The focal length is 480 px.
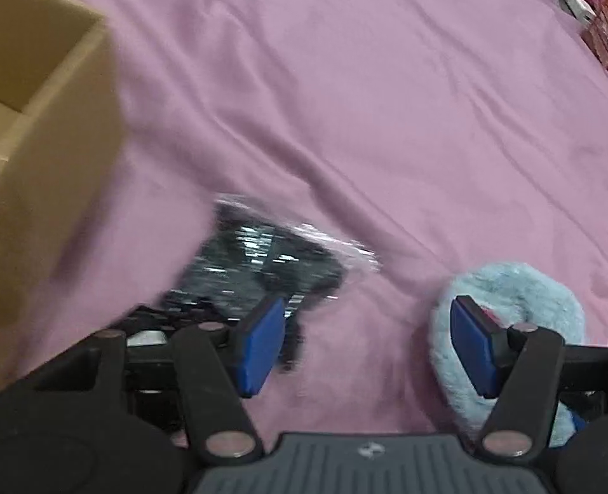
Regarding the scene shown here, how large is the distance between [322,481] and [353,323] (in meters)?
0.169

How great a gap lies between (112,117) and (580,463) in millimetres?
193

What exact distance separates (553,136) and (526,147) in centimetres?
3.8

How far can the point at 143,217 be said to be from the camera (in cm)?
22.4

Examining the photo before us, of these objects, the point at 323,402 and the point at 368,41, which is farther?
the point at 368,41

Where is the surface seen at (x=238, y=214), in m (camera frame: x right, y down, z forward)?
(-0.031, -0.015, 0.223)

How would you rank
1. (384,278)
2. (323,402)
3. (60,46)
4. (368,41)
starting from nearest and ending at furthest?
(60,46) < (323,402) < (384,278) < (368,41)

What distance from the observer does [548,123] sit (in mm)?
325

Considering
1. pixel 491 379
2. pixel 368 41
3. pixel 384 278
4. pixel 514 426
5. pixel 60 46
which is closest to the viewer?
pixel 514 426

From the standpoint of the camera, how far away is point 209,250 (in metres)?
0.211

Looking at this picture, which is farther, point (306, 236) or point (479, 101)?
point (479, 101)

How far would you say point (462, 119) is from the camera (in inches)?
11.83

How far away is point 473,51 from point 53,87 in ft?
1.021

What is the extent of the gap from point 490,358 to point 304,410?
0.406ft

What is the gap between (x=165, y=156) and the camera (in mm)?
236

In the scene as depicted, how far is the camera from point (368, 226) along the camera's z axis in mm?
241

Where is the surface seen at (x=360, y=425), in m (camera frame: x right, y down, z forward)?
(0.024, 0.083, 0.206)

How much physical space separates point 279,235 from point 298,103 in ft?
0.300

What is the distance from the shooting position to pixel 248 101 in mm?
252

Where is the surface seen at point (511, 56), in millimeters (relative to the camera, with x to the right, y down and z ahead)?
(171, -157, 342)

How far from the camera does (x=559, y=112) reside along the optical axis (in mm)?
334

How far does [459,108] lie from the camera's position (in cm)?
30.4
